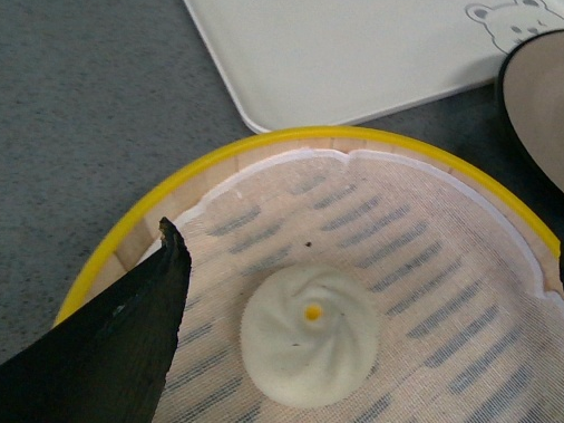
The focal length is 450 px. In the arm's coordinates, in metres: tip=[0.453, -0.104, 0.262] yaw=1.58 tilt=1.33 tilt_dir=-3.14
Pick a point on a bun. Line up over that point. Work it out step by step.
Bun: at (310, 334)
Spot straight below the gripper: (341, 403)
Gap right in the image ≈ -0.013 m
Gap up in the image ≈ 0.020 m
Image right, in the arm's axes = (cos(yaw), sin(yaw)) = (cos(1.58), sin(1.58)) = (-0.009, 1.000)
Image up, in the arm's axes = (-sin(yaw), cos(yaw)) = (-1.000, -0.009)
Move = gap right · image right + gap up · image up = -0.013 · (-0.009, 1.000) + 0.020 · (-1.000, -0.009) = (-0.020, -0.013) m
Target = tip + move = (0.453, -0.104) + (-0.020, -0.013) = (0.433, -0.117) m
Length of the move = √((-0.020)² + (-0.013)²) = 0.024 m
Lined up already (within 0.02 m)? 0.024 ≥ 0.02, so no
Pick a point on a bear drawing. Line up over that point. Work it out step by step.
Bear drawing: at (522, 20)
Spot straight below the gripper: (341, 403)
Gap right in the image ≈ 0.187 m
Gap up in the image ≈ 0.360 m
Image right, in the arm's axes = (cos(yaw), sin(yaw)) = (cos(1.58), sin(1.58)) = (-0.009, 1.000)
Image up, in the arm's axes = (-sin(yaw), cos(yaw)) = (-1.000, -0.009)
Move = gap right · image right + gap up · image up = 0.187 · (-0.009, 1.000) + 0.360 · (-1.000, -0.009) = (-0.362, 0.184) m
Target = tip + move = (0.453, -0.104) + (-0.362, 0.184) = (0.091, 0.080) m
Length of the move = √((-0.362)² + 0.184²) = 0.406 m
Lined up already (within 0.02 m)? 0.406 ≥ 0.02, so no
